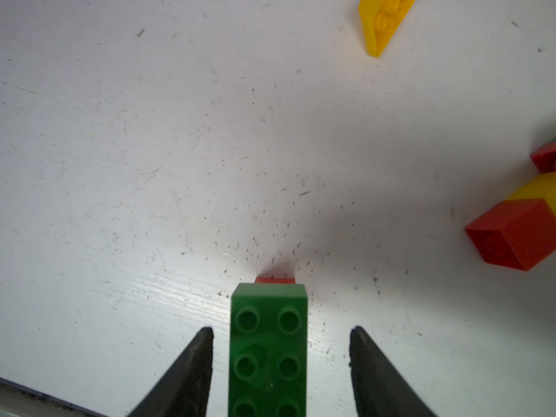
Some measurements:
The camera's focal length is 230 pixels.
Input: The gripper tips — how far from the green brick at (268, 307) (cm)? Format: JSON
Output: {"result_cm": 1.6}
